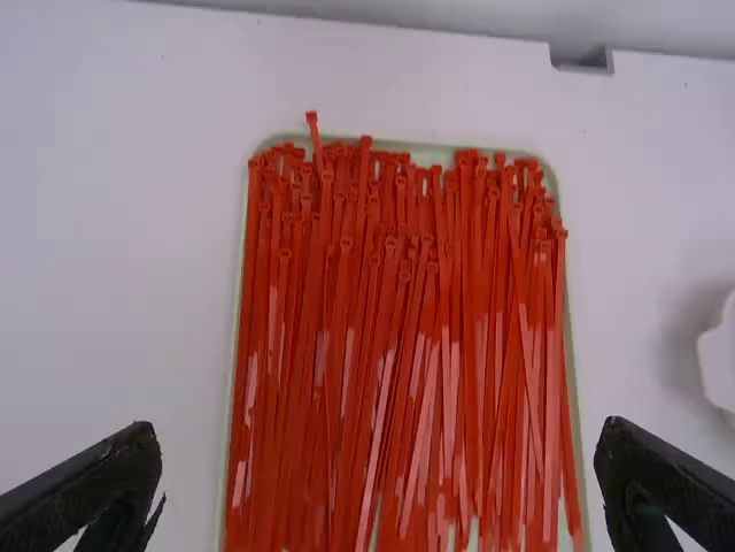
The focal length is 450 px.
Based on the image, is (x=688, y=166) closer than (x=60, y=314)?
No

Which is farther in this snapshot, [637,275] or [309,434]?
[637,275]

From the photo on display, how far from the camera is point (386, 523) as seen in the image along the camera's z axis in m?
0.309

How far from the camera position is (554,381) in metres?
0.350

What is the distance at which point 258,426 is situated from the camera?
31.5 cm

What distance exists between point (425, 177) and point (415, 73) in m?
0.108

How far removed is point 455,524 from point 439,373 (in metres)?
0.107

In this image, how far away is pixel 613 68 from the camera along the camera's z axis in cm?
44.5

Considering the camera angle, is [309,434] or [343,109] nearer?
[309,434]

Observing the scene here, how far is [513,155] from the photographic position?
396mm

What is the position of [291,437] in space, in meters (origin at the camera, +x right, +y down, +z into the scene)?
(-0.061, 0.111, 0.316)

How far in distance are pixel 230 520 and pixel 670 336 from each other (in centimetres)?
37.6

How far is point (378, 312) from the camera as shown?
0.345 metres

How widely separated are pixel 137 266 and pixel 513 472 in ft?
1.052

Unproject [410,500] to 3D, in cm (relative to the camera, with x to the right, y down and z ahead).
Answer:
(2.3, 15.4, 31.3)

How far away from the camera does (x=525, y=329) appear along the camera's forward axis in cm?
35.4

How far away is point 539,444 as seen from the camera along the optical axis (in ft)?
1.100
